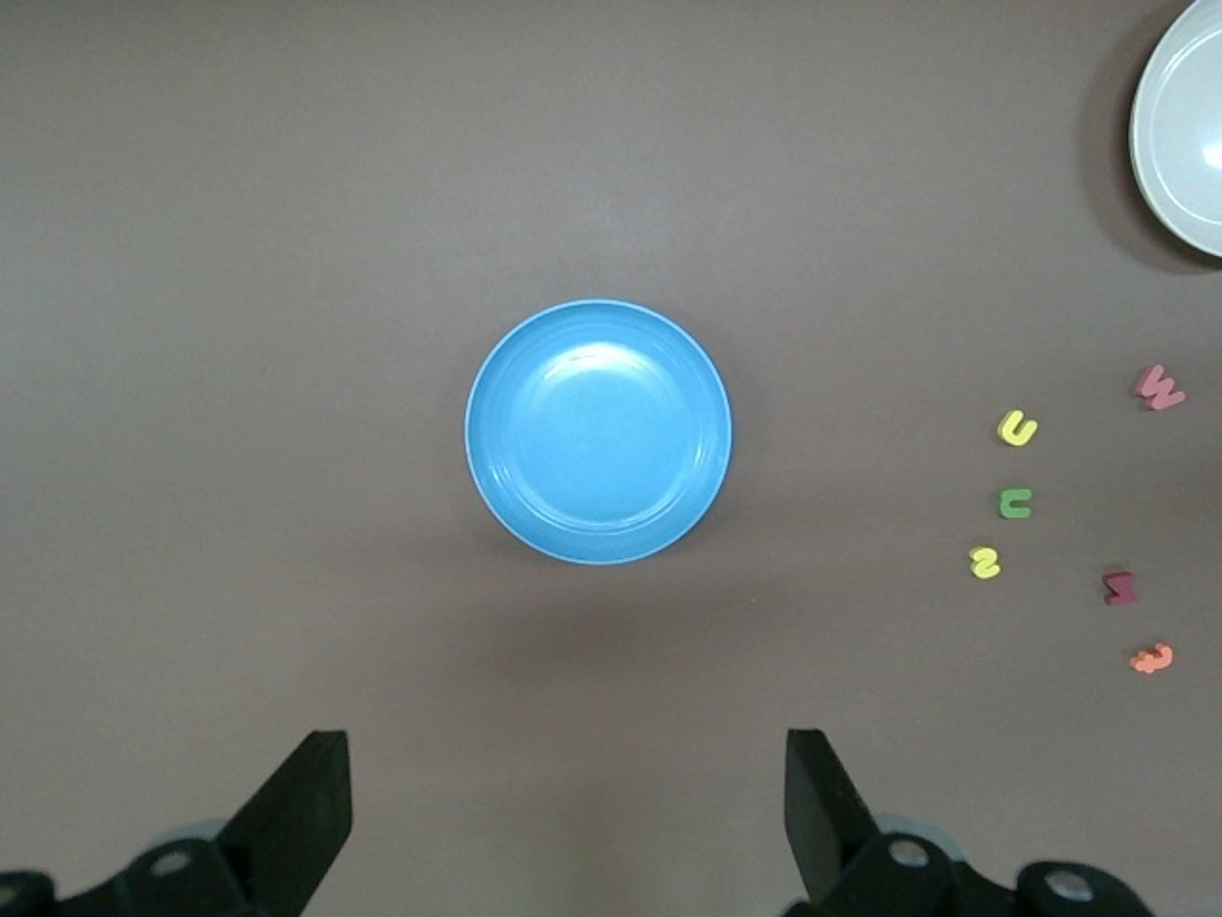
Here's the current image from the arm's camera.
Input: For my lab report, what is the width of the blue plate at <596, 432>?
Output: 0.199 metres
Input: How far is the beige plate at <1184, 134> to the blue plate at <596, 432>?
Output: 0.479 metres
